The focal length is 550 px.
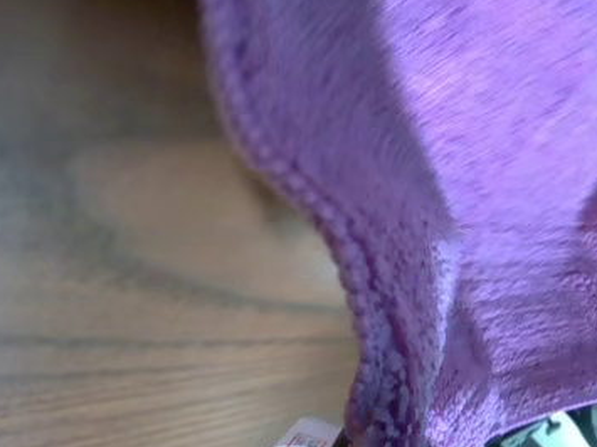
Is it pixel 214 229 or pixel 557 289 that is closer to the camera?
pixel 214 229

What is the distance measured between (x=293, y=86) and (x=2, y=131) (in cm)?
4.9

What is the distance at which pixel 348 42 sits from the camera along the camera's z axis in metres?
0.115

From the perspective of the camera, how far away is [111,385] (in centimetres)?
14.7

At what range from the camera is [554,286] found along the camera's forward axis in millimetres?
204

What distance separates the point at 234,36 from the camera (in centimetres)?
9.5

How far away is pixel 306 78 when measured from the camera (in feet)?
0.359

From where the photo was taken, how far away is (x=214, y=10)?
93 millimetres

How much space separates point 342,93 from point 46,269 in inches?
2.74

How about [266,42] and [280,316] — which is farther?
[280,316]

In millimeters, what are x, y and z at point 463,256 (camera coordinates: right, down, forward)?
(57, 11, 183)

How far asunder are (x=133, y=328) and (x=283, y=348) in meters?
0.060

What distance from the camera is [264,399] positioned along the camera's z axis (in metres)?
0.199

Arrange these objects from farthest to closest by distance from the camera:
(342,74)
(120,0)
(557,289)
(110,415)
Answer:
(557,289), (110,415), (342,74), (120,0)

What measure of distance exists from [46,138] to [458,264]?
0.132 meters

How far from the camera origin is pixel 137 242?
0.122 meters

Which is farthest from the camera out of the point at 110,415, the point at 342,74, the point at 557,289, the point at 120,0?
the point at 557,289

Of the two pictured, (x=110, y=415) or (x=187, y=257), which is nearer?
(x=187, y=257)

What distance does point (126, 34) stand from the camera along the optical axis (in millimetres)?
94

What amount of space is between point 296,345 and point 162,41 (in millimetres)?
117

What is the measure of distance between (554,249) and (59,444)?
17.7 centimetres

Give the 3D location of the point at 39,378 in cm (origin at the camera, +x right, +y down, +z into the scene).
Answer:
(-5.9, 3.6, 13.2)

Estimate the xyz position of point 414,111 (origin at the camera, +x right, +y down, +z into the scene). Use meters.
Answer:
(0.030, -0.028, 0.138)
